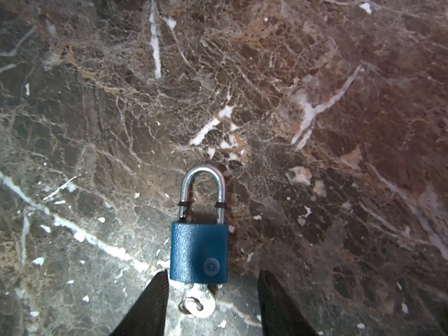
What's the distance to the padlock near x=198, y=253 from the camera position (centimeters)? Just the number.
11.5
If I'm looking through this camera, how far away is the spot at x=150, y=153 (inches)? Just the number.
5.4
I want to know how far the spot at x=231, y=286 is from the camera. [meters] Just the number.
0.127
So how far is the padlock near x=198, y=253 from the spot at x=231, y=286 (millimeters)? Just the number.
35
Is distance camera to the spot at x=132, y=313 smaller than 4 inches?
yep
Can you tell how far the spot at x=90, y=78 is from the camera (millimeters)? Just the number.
143
